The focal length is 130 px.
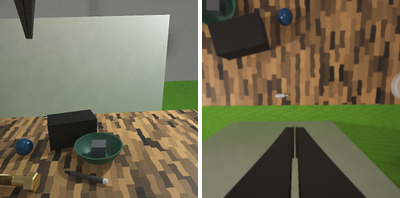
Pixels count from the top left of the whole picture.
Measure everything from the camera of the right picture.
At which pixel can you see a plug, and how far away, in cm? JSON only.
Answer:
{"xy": [281, 95], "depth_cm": 39.9}

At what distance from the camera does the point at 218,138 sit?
0.906m

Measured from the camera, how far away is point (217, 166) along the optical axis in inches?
23.77

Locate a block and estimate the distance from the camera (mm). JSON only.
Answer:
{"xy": [216, 7], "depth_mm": 330}

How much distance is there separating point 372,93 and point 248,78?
0.381 meters

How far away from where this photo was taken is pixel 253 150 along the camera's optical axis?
0.755 metres

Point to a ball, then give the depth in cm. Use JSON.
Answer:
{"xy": [285, 16], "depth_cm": 34.1}

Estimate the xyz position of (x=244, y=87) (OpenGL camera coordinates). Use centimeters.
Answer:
(-17.3, 3.6, -39.8)

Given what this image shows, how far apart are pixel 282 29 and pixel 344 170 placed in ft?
2.018

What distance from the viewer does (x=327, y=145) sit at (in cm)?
84.5

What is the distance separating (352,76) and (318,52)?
127 millimetres

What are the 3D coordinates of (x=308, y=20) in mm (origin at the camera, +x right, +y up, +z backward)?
(21, 225, -386)

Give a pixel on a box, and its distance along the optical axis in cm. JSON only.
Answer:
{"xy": [239, 36], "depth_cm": 31.2}

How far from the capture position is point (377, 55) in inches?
16.25

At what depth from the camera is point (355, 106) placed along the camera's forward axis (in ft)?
4.454

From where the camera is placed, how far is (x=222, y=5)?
34.4 cm

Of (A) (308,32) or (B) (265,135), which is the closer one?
(A) (308,32)

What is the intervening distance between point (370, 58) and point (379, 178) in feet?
1.586

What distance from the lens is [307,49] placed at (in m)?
0.396

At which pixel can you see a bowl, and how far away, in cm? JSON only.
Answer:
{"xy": [208, 16], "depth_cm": 35.7}
